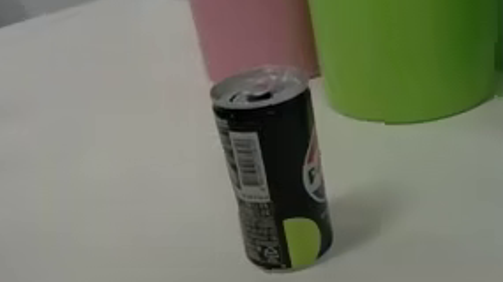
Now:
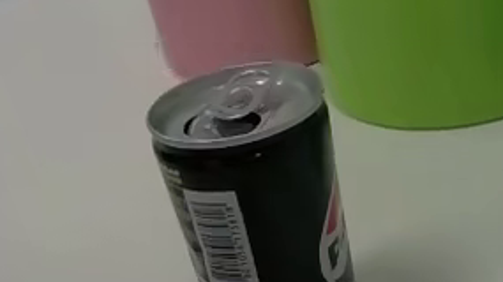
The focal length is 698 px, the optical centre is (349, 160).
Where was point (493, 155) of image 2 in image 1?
[434, 140]
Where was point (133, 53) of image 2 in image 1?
[181, 65]
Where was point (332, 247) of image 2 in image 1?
[310, 172]
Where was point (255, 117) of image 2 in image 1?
[269, 94]
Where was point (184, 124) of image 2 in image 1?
[230, 97]
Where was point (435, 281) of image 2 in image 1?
[380, 210]
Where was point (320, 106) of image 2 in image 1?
[305, 89]
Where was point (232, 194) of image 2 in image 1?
[255, 134]
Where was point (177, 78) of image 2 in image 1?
[215, 84]
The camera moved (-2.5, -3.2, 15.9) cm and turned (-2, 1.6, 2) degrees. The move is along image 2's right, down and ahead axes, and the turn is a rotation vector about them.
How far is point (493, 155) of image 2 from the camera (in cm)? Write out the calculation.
Same point in image 1: (434, 140)
Lens distortion: small
With the camera's turn undone = (434, 140) rotated by (2, -1.6, -2) degrees = (413, 113)
Parallax in x = 413 - 493 = -80 px
Pixels from centre = 413 - 349 = 64 px
Depth = (focal length * move right - pixels from centre * move ahead) / parallax = (698 * (-2.5) - 64 * 15.9) / (-80) = (-1745 - 1017.6) / (-80) = -2762.6 / (-80) = 34.5 cm
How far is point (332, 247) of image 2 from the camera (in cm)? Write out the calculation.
Same point in image 1: (310, 172)
Lens distortion: small
With the camera's turn undone = (310, 172) rotated by (2, -1.6, -2) degrees = (290, 149)
Parallax in y = 149 - 247 = -98 px
Pixels from centre = 149 - 160 = -11 px
Depth = (focal length * move down - pixels from centre * move ahead) / parallax = (698 * (-3.2) - (-11) * 15.9) / (-98) = (-2233.6 - (-174.9)) / (-98) = -2058.7 / (-98) = 21.0 cm
